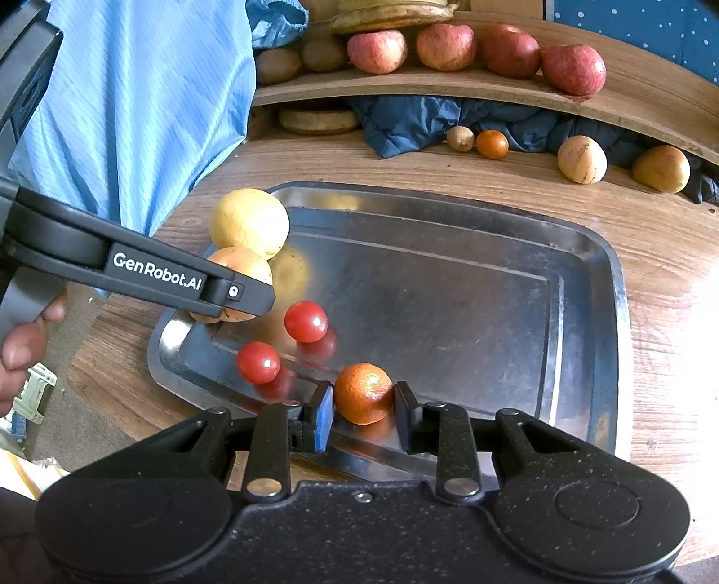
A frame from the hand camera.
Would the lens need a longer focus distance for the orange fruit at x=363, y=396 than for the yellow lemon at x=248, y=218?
No
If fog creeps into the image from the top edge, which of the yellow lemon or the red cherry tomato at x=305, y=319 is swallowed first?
The yellow lemon
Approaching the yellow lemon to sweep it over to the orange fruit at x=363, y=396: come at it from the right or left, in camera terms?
Left
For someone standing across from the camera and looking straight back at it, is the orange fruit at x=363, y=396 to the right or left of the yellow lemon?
Left
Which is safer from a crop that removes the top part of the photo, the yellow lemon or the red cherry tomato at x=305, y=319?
The red cherry tomato
